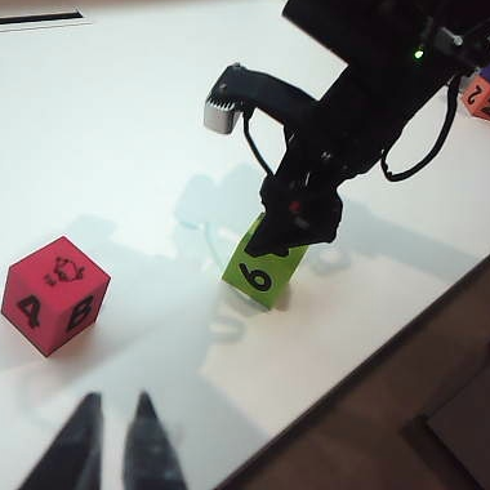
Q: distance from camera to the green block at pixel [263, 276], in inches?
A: ~19.3 inches
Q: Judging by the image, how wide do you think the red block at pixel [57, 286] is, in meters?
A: ~0.069 meters
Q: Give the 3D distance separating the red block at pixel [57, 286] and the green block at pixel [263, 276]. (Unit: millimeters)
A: ~180 millimeters
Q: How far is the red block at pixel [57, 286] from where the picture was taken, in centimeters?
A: ~39.6 centimeters
